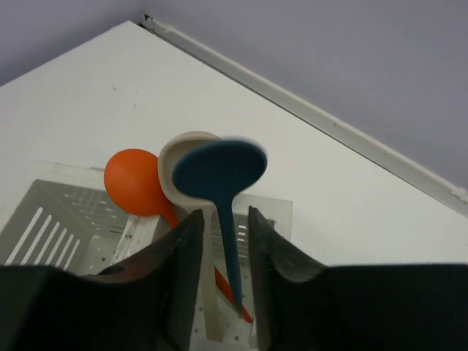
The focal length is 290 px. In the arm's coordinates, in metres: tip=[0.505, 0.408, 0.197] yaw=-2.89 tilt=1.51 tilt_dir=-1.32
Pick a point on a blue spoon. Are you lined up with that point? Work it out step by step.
Blue spoon: at (219, 170)
Where the gripper would land if lowered straight down: (224, 243)
Gap right in the image ≈ -0.003 m
Gap up in the image ≈ 0.027 m
Image right, in the arm's axes = (cos(yaw), sin(yaw)) = (cos(-2.89), sin(-2.89)) = (-0.969, -0.249)
Image up, in the arm's axes = (-sin(yaw), cos(yaw)) = (0.249, -0.969)
Move = gap right × image right + gap up × image up = -0.003 × (-0.969, -0.249) + 0.027 × (0.249, -0.969) = (0.010, -0.025) m
Target = tip + move = (0.505, 0.408) + (0.010, -0.025) = (0.515, 0.383) m
Distance to move = √(0.010² + (-0.025)²) = 0.027 m
Lined up (within 0.02 m)? 0.027 ≥ 0.02, so no
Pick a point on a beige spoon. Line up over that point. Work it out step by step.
Beige spoon: at (172, 146)
Where the gripper would land if lowered straight down: (224, 243)
Gap right in the image ≈ -0.031 m
Gap up in the image ≈ 0.040 m
Image right, in the arm's axes = (cos(yaw), sin(yaw)) = (cos(-2.89), sin(-2.89)) = (-0.969, -0.249)
Image up, in the arm's axes = (-sin(yaw), cos(yaw)) = (0.249, -0.969)
Move = gap right × image right + gap up × image up = -0.031 × (-0.969, -0.249) + 0.040 × (0.249, -0.969) = (0.040, -0.031) m
Target = tip + move = (0.505, 0.408) + (0.040, -0.031) = (0.545, 0.377) m
Distance to move = √(0.040² + (-0.031)²) = 0.051 m
Lined up before the move (within 0.02 m)? 0.051 ≥ 0.02, so no
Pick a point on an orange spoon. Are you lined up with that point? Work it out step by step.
Orange spoon: at (131, 183)
Where the gripper would land if lowered straight down: (224, 243)
Gap right in the image ≈ -0.056 m
Gap up in the image ≈ 0.027 m
Image right, in the arm's axes = (cos(yaw), sin(yaw)) = (cos(-2.89), sin(-2.89)) = (-0.969, -0.249)
Image up, in the arm's axes = (-sin(yaw), cos(yaw)) = (0.249, -0.969)
Move = gap right × image right + gap up × image up = -0.056 × (-0.969, -0.249) + 0.027 × (0.249, -0.969) = (0.061, -0.012) m
Target = tip + move = (0.505, 0.408) + (0.061, -0.012) = (0.566, 0.396) m
Distance to move = √(0.061² + (-0.012)²) = 0.062 m
Lined up (within 0.02 m)? 0.062 ≥ 0.02, so no
